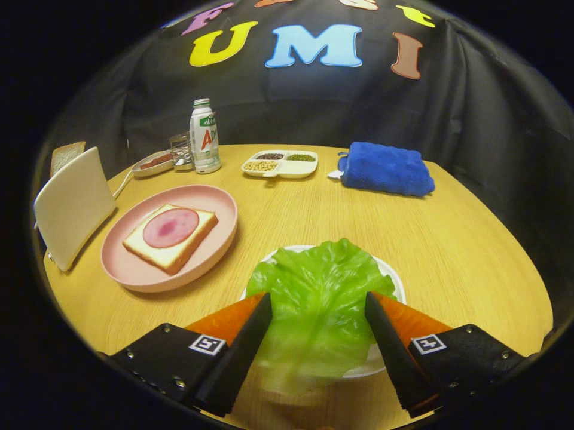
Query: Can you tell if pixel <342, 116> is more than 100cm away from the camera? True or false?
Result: false
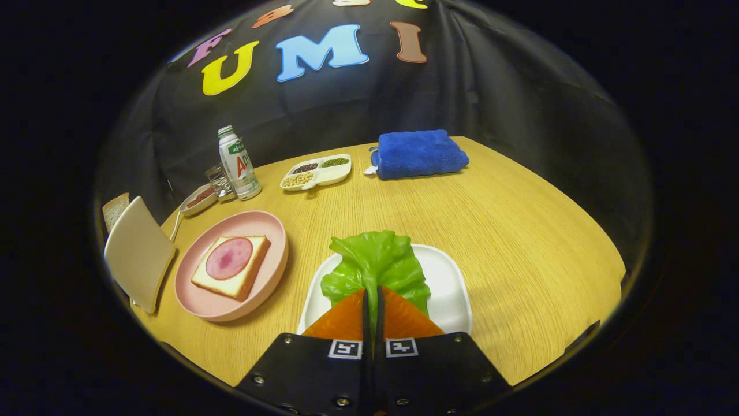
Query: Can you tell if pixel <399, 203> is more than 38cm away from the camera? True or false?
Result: false
